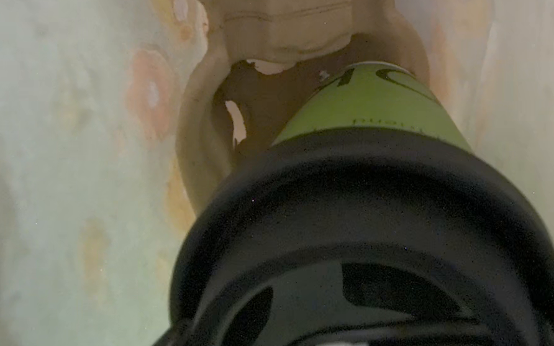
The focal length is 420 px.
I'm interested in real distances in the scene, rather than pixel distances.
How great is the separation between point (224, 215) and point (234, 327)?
0.063 feet

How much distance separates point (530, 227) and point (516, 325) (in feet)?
0.060

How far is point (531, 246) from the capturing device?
0.080m

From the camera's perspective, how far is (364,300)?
0.254ft

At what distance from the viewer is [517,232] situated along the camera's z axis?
79mm

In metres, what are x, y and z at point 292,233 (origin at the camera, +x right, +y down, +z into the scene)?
(0.003, 0.009, 0.077)

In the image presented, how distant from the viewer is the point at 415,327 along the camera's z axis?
0.251 feet

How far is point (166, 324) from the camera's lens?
0.859ft

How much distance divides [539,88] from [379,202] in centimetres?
17.0

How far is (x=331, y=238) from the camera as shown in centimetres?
7.2

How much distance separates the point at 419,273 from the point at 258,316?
3.0cm

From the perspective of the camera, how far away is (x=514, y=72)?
0.624 feet

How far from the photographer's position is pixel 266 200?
8.6 centimetres

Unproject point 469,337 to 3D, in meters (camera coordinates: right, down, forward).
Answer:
(0.034, 0.027, 0.074)

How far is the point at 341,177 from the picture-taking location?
81 millimetres

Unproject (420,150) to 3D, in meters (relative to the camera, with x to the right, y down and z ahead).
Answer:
(0.028, -0.004, 0.078)
